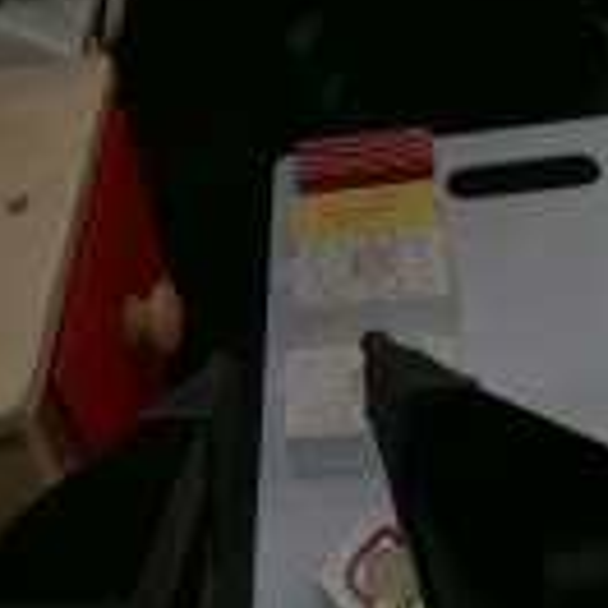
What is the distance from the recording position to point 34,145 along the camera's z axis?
28.4cm

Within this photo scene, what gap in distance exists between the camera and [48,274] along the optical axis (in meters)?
0.24

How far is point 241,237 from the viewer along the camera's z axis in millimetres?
392

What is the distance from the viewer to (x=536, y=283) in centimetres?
34.5

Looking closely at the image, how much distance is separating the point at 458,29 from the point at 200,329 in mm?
234

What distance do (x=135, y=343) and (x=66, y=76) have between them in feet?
0.30

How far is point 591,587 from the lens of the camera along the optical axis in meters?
0.07

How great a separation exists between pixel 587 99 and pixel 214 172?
0.715 feet

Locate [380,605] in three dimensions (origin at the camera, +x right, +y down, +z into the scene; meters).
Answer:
(0.026, 0.078, 0.253)

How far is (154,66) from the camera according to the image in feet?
1.62

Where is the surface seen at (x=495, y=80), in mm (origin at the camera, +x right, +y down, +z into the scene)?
(115, -101, 434)

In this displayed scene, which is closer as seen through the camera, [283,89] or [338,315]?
[338,315]

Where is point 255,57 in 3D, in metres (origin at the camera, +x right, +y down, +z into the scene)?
(-0.033, -0.125, 0.482)

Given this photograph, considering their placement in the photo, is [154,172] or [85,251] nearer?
[85,251]

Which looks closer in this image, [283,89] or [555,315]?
[555,315]

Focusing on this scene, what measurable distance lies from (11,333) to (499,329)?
210mm

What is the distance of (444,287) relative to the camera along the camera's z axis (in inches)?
12.82

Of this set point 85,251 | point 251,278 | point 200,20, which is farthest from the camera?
point 200,20

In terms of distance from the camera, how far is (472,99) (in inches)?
16.86

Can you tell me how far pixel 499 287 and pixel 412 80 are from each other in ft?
0.46

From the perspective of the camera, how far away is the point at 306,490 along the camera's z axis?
306 millimetres

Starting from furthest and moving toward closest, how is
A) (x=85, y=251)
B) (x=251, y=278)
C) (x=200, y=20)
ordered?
(x=200, y=20) → (x=251, y=278) → (x=85, y=251)
